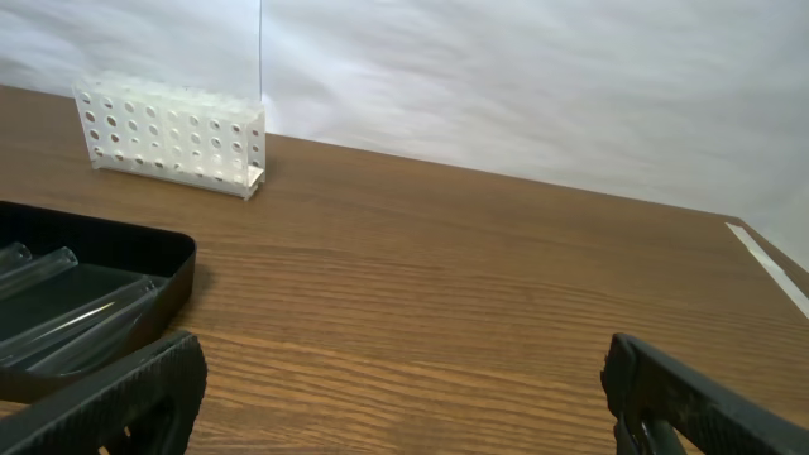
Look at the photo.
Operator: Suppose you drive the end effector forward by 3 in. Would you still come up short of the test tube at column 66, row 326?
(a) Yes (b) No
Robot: a
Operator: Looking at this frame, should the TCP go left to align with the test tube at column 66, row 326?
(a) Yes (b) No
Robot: a
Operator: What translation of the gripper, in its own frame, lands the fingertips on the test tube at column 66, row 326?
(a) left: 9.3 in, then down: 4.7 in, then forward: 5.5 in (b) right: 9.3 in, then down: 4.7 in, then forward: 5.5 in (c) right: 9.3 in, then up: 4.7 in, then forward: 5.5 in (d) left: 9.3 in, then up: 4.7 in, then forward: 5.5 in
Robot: a
